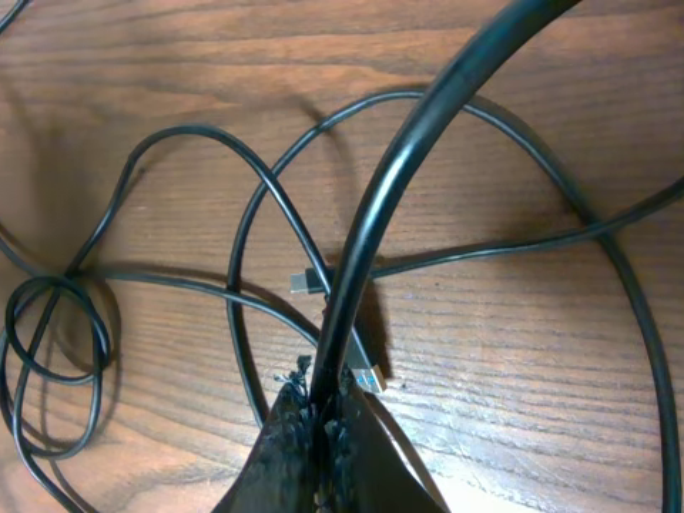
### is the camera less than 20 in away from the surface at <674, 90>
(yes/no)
Yes

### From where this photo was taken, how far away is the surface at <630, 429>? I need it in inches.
7

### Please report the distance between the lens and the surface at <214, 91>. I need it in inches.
9

